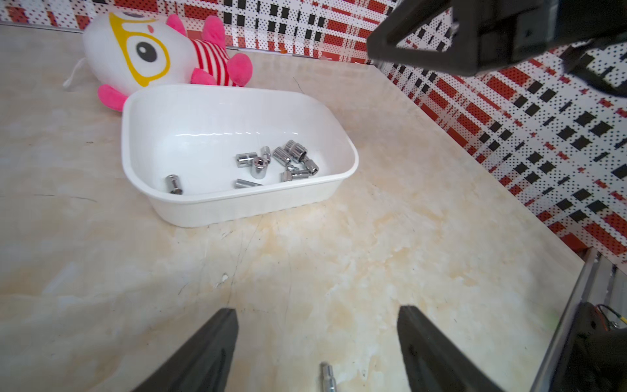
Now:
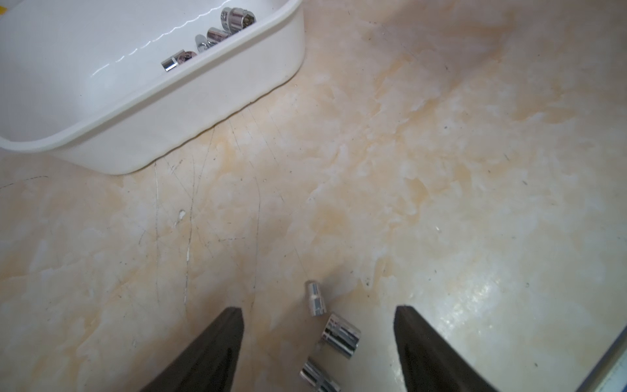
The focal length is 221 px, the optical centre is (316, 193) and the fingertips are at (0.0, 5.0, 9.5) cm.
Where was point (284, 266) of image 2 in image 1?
[304, 346]
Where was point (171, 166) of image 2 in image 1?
[222, 233]
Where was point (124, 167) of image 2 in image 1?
[187, 224]
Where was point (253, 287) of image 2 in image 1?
[277, 360]
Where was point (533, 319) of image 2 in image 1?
out of view
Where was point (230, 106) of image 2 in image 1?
[282, 207]
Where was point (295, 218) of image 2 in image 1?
[315, 306]
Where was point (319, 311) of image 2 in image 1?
[332, 389]
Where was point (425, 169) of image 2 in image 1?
[402, 294]
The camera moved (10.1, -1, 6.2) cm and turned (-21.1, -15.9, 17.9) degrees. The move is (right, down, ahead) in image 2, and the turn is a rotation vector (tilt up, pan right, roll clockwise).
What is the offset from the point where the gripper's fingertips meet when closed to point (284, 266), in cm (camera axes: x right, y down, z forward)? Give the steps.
In image 1: (304, 346)
Lens distortion: small
Corrected for the turn = (304, 346) rotated by (21.1, 15.9, -17.9) degrees = (394, 239)
Parallax in x = 394 - 284 = 110 px
Pixels from centre = 394 - 316 = 78 px
Depth = (focal length * move right - pixels from centre * move ahead) / parallax = (221 * 10.1 - 78 * 6.2) / 110 = (2232.1 - 483.6) / 110 = 1748.5 / 110 = 15.9 cm
Right of the camera ≈ -2.3 cm
Down from the camera ≈ 4.9 cm
Offset = (right, down, depth) - fingertips = (-2.3, 4.9, 15.9) - (0.0, 5.0, 9.5) = (-2.3, -0.1, 6.4) cm
Between the fingers? no
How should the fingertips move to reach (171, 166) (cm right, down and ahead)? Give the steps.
In image 1: (222, 233)
Lens distortion: small
Corrected for the turn = (222, 233) rotated by (21.1, 15.9, -17.9) degrees = (292, 167)
Parallax in x = 292 - 171 = 121 px
Pixels from centre = 292 - 316 = -24 px
Depth = (focal length * move right - pixels from centre * move ahead) / parallax = (221 * 10.1 - (-24) * 6.2) / 121 = (2232.1 - (-148.8)) / 121 = 2380.9 / 121 = 19.7 cm
Right of the camera = (x - centre x) * depth / focal length = (171 - 316) * 19.7 / 221 = -12.9 cm
Down from the camera = (y - centre y) * depth / focal length = (166 - 193) * 19.7 / 221 = -2.4 cm
Offset = (right, down, depth) - fingertips = (-12.9, -2.4, 19.7) - (0.0, 5.0, 9.5) = (-12.9, -7.4, 10.2) cm
Between the fingers? no
